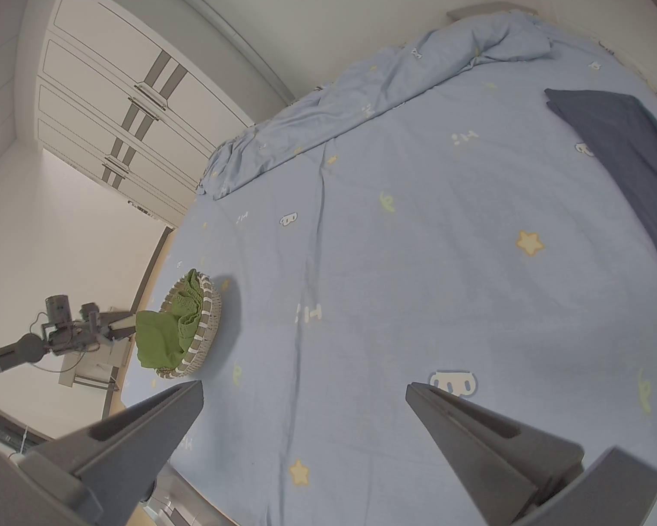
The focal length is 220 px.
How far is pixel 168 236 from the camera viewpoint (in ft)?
10.283

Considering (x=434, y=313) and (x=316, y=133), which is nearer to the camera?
(x=434, y=313)

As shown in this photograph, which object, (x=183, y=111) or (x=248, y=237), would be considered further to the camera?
(x=183, y=111)

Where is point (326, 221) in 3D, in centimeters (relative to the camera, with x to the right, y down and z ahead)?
(-0.3, -8.3, 44.3)

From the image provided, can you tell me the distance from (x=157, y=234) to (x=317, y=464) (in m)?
3.958

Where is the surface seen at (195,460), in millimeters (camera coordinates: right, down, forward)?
(-267, 411, 309)

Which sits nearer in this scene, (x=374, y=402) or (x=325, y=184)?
(x=374, y=402)

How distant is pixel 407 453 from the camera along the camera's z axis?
19.4 cm

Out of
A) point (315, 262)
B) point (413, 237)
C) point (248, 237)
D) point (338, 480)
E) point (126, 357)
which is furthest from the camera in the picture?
point (126, 357)

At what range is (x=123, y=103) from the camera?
2.790ft

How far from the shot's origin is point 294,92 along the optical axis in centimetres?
138.7

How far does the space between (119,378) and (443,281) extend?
3.720 meters

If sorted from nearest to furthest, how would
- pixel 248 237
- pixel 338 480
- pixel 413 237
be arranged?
pixel 338 480 < pixel 413 237 < pixel 248 237

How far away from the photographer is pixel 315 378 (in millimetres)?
296

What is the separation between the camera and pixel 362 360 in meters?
0.277

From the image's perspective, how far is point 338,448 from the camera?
0.229 m

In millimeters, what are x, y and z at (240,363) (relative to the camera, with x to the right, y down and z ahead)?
(-164, 192, 378)

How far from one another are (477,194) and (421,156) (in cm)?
14.2

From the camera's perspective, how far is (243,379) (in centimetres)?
35.7

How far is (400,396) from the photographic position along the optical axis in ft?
0.760

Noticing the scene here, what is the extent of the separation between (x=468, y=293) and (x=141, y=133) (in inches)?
73.59

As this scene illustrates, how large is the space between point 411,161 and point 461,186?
0.389 feet

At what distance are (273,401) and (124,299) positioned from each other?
355.4 centimetres
